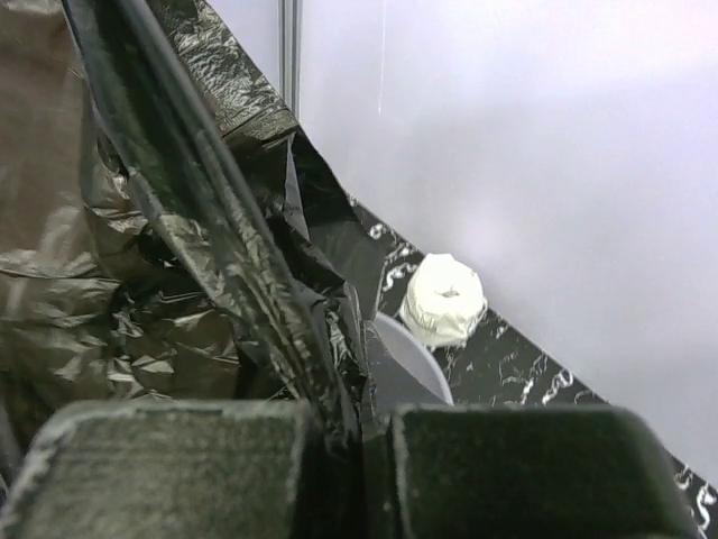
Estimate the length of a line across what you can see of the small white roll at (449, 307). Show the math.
True size ≈ 13.4 cm
Edge pixels: (410, 281), (476, 325)
Size in the image = √((476 - 410)² + (325 - 281)²) = 79 px
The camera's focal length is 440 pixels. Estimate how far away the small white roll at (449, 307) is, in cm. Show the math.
Depth = focal length × true size / size in the image = 440 × 13.4 / 79 = 74.6 cm
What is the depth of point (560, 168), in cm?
59.6
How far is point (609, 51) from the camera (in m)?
0.487
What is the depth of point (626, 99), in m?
0.498
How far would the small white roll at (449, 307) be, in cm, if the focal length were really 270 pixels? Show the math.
Depth = focal length × true size / size in the image = 270 × 13.4 / 79 = 45.8 cm
